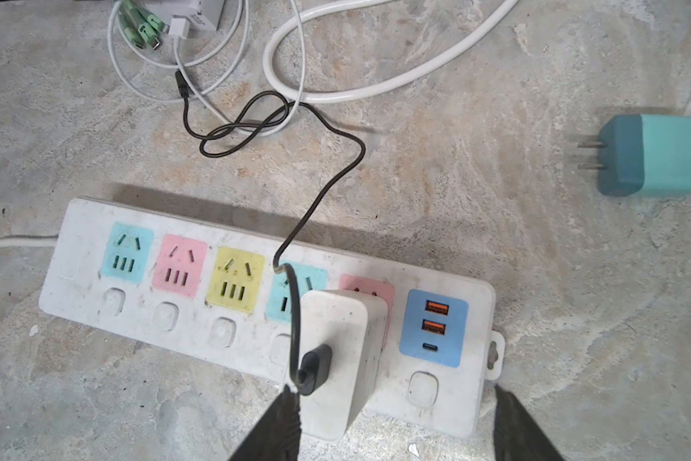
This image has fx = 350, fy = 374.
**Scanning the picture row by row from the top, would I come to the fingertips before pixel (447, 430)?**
Yes.

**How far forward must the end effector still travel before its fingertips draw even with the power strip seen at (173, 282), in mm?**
126 millimeters or so.

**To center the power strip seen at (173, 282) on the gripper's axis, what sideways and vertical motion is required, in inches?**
The gripper should go 5.5 inches to the left and 2.1 inches down.

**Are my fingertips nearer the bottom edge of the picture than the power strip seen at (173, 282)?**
Yes.

